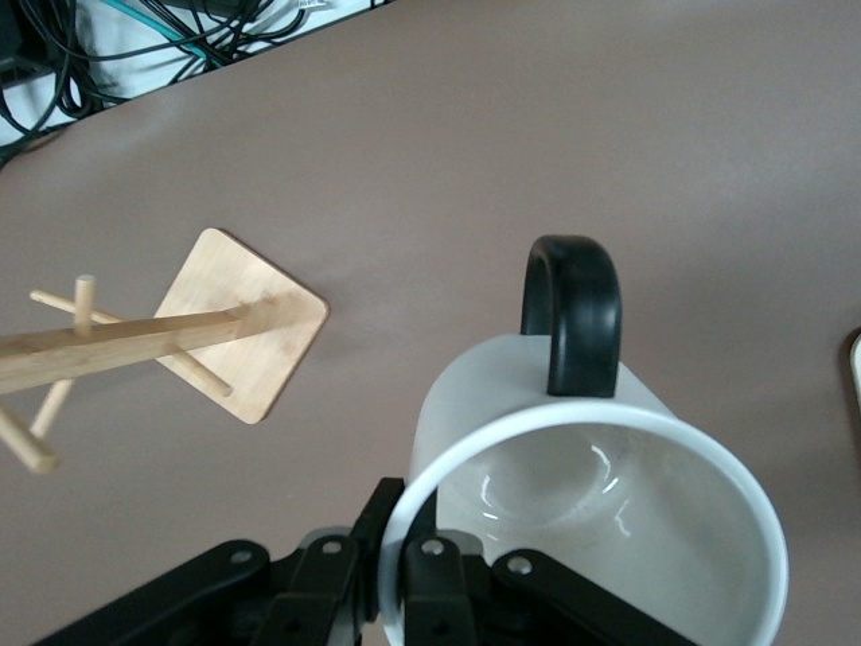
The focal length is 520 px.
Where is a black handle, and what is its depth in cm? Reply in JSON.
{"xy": [572, 302], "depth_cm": 12.0}
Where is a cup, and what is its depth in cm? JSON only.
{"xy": [548, 451], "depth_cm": 20.3}
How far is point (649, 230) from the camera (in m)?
0.512
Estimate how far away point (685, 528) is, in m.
0.158
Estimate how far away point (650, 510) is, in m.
0.176
